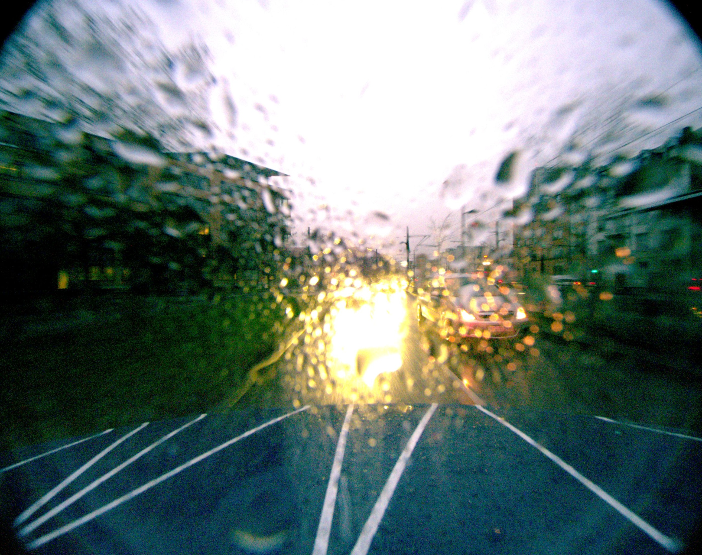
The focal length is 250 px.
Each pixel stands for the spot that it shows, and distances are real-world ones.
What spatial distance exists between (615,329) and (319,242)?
4184 centimetres

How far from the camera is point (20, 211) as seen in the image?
2620 cm

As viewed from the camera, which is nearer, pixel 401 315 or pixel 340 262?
pixel 401 315

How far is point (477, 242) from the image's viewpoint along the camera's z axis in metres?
30.2

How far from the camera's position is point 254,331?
23.3ft

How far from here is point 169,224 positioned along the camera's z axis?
20930 mm

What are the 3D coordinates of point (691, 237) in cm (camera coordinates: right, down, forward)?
(546, -69, 398)

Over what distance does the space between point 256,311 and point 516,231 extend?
211 ft

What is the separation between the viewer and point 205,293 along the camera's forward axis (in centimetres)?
2241

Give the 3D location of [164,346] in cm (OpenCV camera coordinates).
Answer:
(-440, 154, 578)

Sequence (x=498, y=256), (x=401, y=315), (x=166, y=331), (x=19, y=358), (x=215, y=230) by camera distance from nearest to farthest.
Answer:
(x=19, y=358), (x=166, y=331), (x=401, y=315), (x=498, y=256), (x=215, y=230)

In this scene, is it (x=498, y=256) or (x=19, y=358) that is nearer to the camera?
(x=19, y=358)

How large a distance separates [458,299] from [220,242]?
41.6 metres

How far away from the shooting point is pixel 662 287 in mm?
4261

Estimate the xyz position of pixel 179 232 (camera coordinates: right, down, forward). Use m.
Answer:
(-12.70, -3.50, 18.08)

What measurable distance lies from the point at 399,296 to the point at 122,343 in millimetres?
17312

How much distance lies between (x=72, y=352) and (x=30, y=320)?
6.58 metres

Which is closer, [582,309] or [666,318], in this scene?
[666,318]

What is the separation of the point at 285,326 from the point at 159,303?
11.2 metres

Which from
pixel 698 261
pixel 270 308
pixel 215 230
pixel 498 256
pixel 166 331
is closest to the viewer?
pixel 698 261

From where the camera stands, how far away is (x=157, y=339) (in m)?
6.17

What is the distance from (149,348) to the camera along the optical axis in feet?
18.6

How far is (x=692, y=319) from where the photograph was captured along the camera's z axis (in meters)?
3.89
